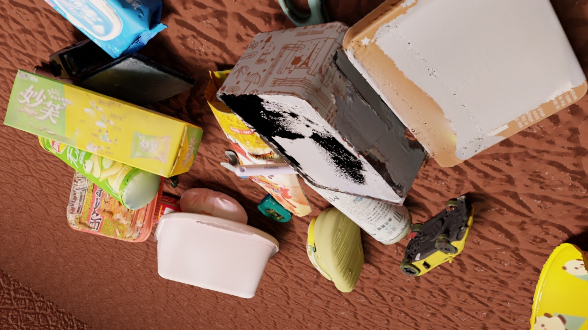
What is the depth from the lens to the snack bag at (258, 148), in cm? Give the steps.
Opposite edges: (209, 71), (301, 216)
Actual span parallel to the image plane ≈ 21.5 cm
Span in the image = √((301 − 209)² + (216 − 71)²) = 172 px
Focal length ≈ 500 px
Distance from the camera = focal length × actual span / span in the image = 500 × 21.5 / 172 = 62.5 cm
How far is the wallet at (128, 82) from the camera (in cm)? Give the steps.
Opposite edges: (77, 84), (194, 79)
Actual span parallel to the image plane ≈ 14.7 cm
Span in the image = √((194 − 77)² + (84 − 79)²) = 117 px
Distance from the camera = focal length × actual span / span in the image = 500 × 14.7 / 117 = 62.8 cm
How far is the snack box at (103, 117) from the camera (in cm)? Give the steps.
Opposite edges: (10, 93), (196, 155)
Actual span parallel to the image plane ≈ 25.1 cm
Span in the image = √((196 − 10)² + (155 − 93)²) = 196 px
Distance from the camera = focal length × actual span / span in the image = 500 × 25.1 / 196 = 64.0 cm
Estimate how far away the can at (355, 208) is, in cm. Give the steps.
Opposite edges: (305, 182), (406, 208)
Actual span parallel to the image plane ≈ 13.3 cm
Span in the image = √((406 − 305)² + (208 − 182)²) = 104 px
Distance from the camera = focal length × actual span / span in the image = 500 × 13.3 / 104 = 63.9 cm
